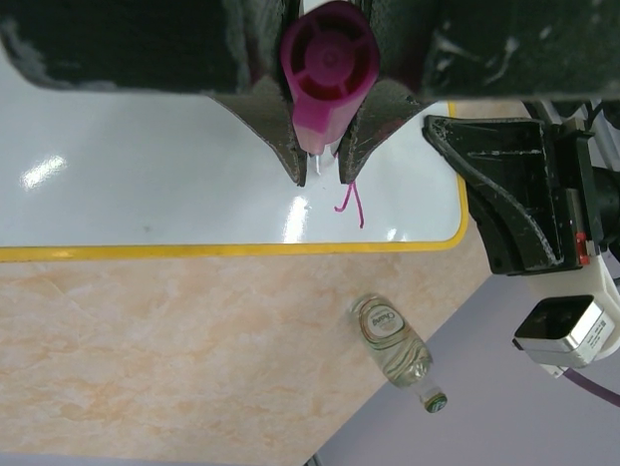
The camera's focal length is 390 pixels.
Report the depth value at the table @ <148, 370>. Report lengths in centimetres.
It's about 47.6 cm away.
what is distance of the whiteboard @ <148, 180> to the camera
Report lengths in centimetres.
17.5 cm, roughly.
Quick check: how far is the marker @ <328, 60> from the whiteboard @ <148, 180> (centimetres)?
My estimate is 13.5 cm.
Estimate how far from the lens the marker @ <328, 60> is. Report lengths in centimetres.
Its depth is about 6.3 cm.
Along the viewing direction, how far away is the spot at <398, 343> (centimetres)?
Looks like 48.4 cm.
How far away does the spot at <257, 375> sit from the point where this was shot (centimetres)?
The spot at <257, 375> sits about 56.1 cm away.
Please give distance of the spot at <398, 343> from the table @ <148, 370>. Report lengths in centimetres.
About 30.8 cm apart.
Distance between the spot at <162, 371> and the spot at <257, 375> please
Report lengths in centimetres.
About 13.7 cm apart.
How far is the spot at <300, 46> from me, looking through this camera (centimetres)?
It's about 6.3 cm away.
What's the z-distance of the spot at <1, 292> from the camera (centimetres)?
Close to 35.6 cm.
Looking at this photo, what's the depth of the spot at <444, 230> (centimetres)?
24.6 cm or so.
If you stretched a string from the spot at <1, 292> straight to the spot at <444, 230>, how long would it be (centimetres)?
They're about 38.9 cm apart.
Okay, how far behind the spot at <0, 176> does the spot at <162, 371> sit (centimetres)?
My estimate is 34.0 cm.
